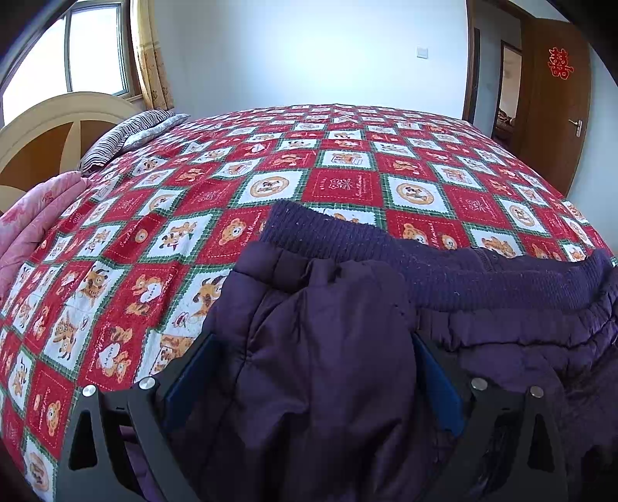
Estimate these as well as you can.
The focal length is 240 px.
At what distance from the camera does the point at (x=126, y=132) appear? 74.9 cm
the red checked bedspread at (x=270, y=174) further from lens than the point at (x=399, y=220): Yes
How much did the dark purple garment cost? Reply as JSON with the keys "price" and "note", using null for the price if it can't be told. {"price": null, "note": "The photo doesn't show what the garment cost."}
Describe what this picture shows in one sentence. A gripper's black jaws are at a dark purple padded garment lying on a bed with a red, white and green patterned cover, in a room with pale walls.
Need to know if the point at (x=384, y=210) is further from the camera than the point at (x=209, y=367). Yes
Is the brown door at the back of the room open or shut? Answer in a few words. It's open.
